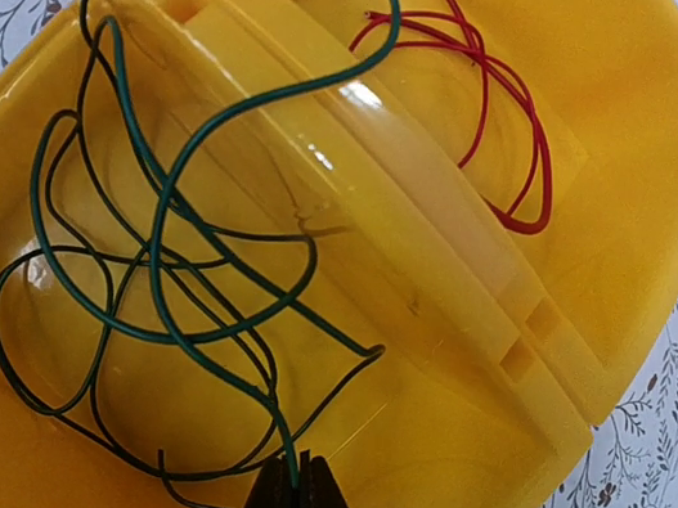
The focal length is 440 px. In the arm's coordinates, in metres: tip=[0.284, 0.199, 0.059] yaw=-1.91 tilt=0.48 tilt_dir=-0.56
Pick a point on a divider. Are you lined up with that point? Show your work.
Divider: at (389, 188)
Where the gripper would land: (276, 409)
Gap right in the image ≈ 0.015 m
Gap up in the image ≈ 0.060 m
Image right, in the arm's axes = (cos(yaw), sin(yaw)) = (cos(-1.91), sin(-1.91)) = (-0.333, -0.943)
Image up, in the arm's axes = (-sin(yaw), cos(yaw)) = (0.943, -0.333)
Move = gap right × image right + gap up × image up = 0.015 × (-0.333, -0.943) + 0.060 × (0.943, -0.333) = (0.052, -0.034) m
Target = tip + move = (0.284, 0.199) + (0.052, -0.034) = (0.336, 0.165) m
Length of the move = √(0.052² + (-0.034)²) = 0.062 m
Lined up (within 0.02 m)? 0.062 ≥ 0.02, so no
